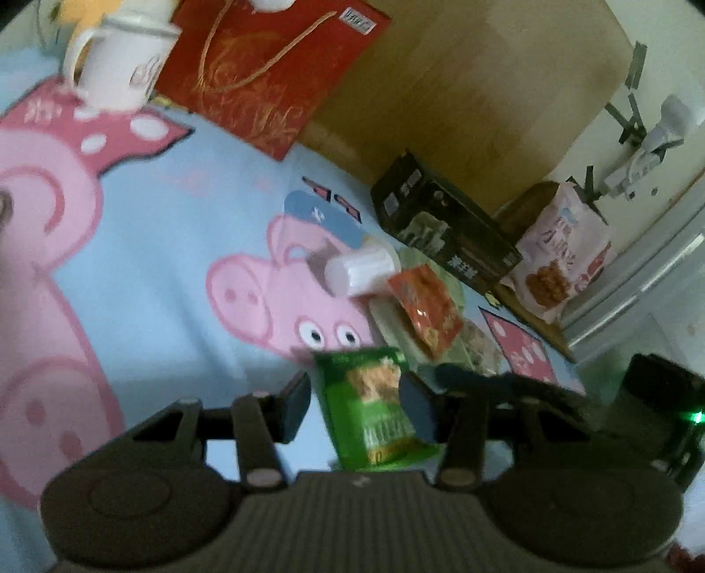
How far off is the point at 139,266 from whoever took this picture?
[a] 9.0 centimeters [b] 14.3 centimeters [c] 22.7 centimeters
b

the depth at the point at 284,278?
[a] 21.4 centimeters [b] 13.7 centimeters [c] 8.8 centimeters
a

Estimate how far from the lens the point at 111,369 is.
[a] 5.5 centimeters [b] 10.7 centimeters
b

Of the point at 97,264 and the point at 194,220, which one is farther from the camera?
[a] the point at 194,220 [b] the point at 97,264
a

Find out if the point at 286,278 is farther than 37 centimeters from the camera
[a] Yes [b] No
b

